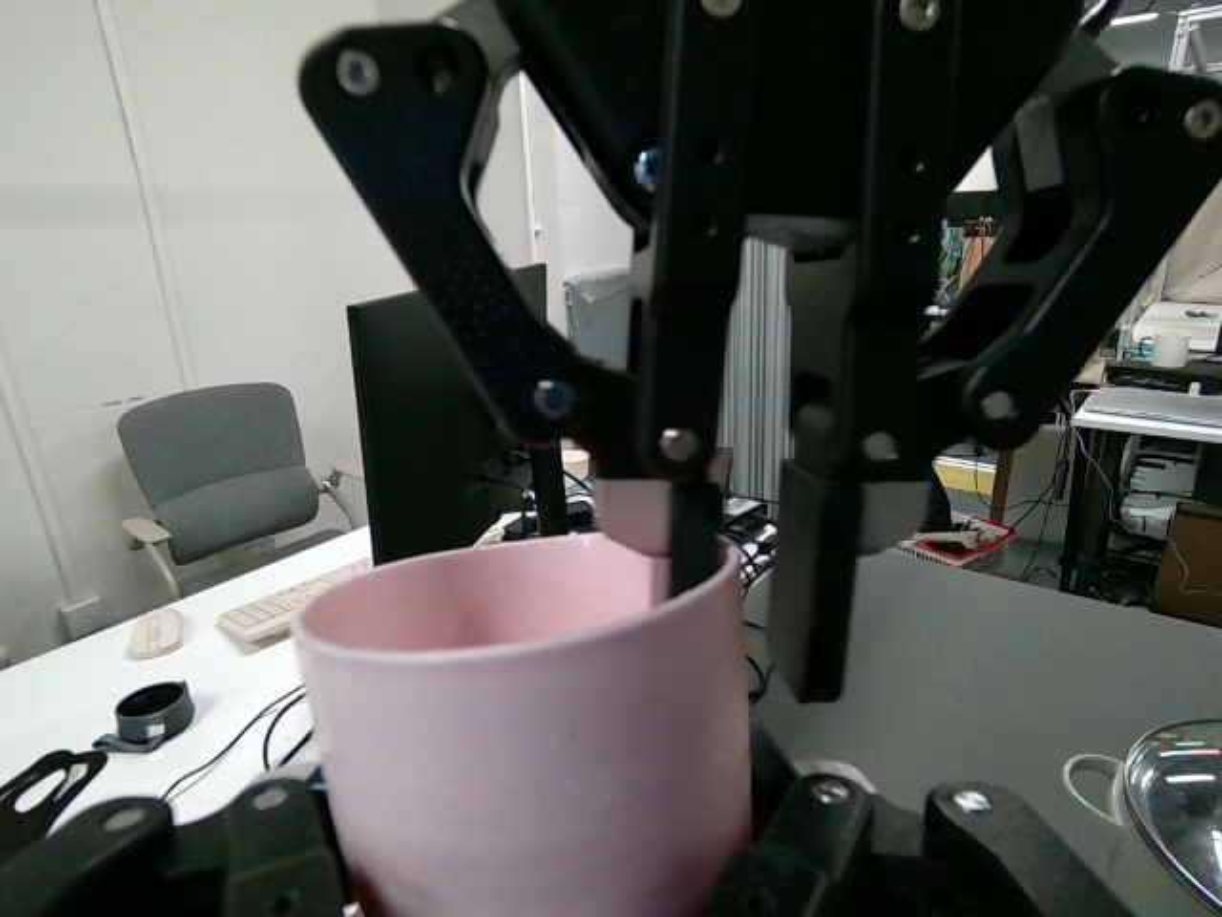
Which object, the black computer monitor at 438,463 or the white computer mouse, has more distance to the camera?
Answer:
the white computer mouse
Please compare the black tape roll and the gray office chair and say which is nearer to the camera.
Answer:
the black tape roll
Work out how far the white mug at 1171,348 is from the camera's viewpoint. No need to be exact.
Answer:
214 cm
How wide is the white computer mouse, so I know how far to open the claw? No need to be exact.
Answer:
7 cm
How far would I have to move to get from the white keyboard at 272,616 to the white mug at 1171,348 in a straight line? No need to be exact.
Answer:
244 cm
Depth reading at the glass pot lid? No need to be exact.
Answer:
50 cm
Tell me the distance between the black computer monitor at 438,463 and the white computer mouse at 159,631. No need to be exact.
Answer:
52 cm
